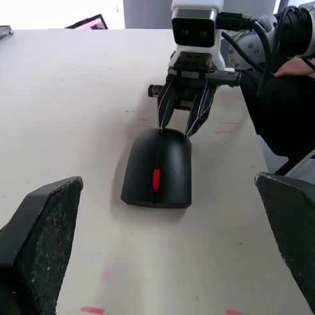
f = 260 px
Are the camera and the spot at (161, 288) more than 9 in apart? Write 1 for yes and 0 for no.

0

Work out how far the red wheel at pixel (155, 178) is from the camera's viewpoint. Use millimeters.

207 mm.

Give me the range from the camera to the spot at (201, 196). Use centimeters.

23.4 cm.

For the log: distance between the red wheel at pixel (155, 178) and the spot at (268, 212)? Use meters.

0.118 m.

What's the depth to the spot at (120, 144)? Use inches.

11.6 in.

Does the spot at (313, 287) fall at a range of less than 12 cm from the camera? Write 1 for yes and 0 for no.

1

